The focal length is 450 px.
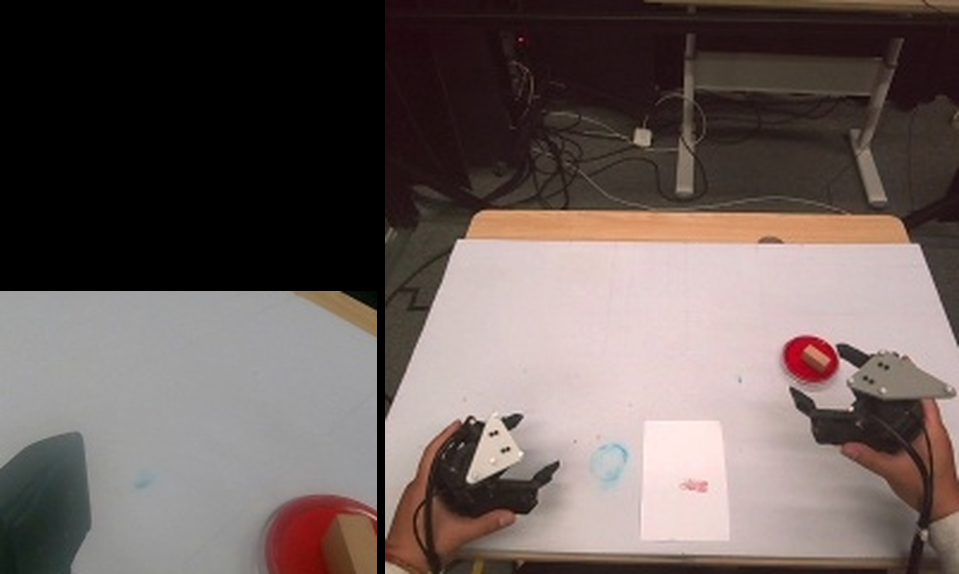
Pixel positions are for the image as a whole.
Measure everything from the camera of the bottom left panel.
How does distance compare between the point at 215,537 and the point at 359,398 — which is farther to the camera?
the point at 359,398

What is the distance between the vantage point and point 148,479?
0.23 m

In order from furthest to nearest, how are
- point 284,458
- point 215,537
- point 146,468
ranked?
point 284,458
point 146,468
point 215,537

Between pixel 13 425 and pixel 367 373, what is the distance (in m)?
0.26

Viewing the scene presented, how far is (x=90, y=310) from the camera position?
34.1cm

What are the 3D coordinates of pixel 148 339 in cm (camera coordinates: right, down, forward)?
(-2.7, -6.6, 32.7)

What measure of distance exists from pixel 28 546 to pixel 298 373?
28.5 centimetres

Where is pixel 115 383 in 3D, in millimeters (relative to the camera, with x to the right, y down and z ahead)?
(-44, -30, 284)

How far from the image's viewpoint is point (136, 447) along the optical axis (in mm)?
247

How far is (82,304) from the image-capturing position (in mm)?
345

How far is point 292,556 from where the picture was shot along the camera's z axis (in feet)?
0.64

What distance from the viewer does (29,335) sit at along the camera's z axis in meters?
0.31

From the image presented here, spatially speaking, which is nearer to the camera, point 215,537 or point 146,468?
point 215,537

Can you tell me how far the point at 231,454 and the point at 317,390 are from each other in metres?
0.10

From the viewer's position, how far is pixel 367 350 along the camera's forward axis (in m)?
0.37

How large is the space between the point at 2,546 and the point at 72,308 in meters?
0.30

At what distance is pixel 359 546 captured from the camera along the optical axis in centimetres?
17.4

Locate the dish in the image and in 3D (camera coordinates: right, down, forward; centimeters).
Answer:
(292,560), at (4.6, 5.6, 19.4)

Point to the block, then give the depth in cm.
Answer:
(357, 564), 16.9 cm
